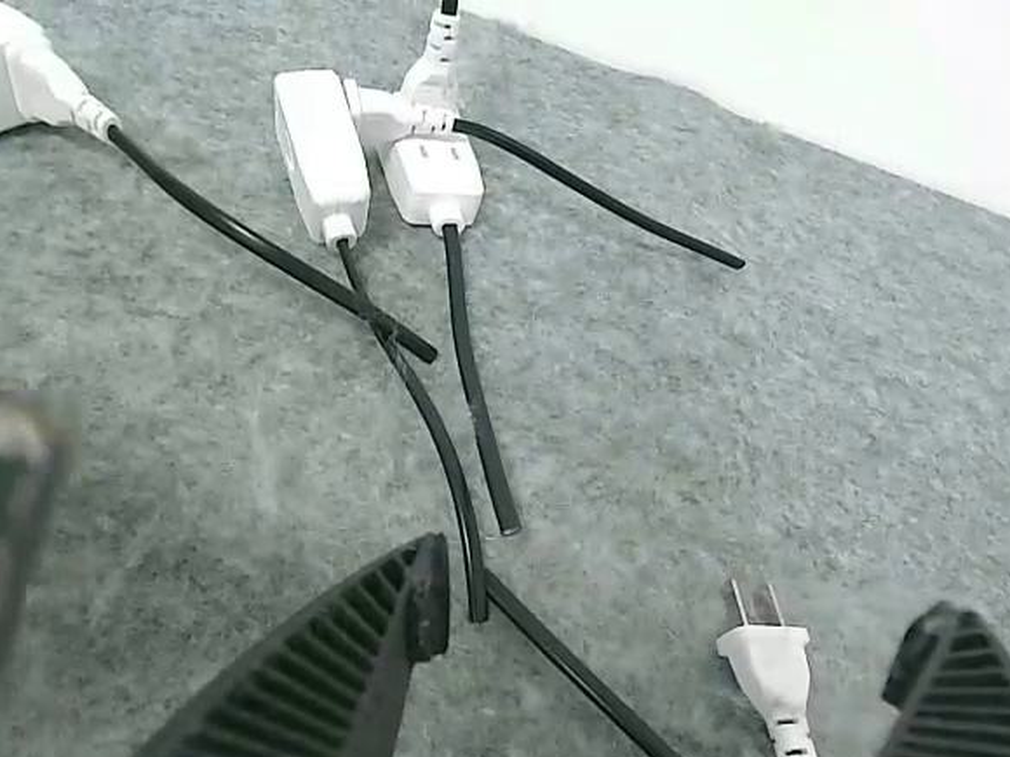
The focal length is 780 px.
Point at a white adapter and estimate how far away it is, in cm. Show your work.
Position in the image: (316, 131)
Edges: (298, 72), (348, 239)
Size in the image = √((348 − 298)² + (239 − 72)²) = 174 px
True size ≈ 5.4 cm
Distance from the camera = focal length × true size / size in the image = 780 × 5.4 / 174 = 24.2 cm
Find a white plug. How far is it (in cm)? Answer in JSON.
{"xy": [6, 79], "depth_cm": 23.5}
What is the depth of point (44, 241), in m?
0.22
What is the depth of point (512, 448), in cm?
22.3
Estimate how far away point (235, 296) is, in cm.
22.7
